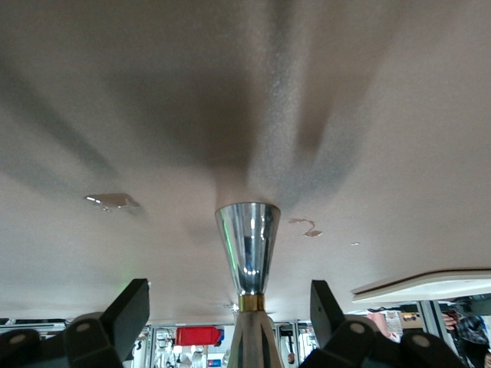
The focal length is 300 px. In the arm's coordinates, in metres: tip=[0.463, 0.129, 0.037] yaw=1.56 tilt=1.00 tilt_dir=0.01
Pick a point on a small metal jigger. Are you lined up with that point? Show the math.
Small metal jigger: at (248, 225)
Spot straight below the gripper: (229, 299)
Offset right in the image ≈ 0.013 m
Offset up in the image ≈ 0.013 m
Image right, in the arm's axes = (cos(yaw), sin(yaw)) = (cos(1.56), sin(1.56)) = (0.011, 1.000)
Image up, in the arm's axes = (-sin(yaw), cos(yaw)) = (-1.000, 0.011)
Move = offset right × image right + offset up × image up = 0.013 × (0.011, 1.000) + 0.013 × (-1.000, 0.011) = (-0.013, 0.013) m
New position = tip + move = (0.463, 0.129) + (-0.013, 0.013) = (0.450, 0.142) m
Distance to move = √((-0.013)² + 0.013²) = 0.018 m
Lined up (within 0.02 m)? 0.018 < 0.02, so yes
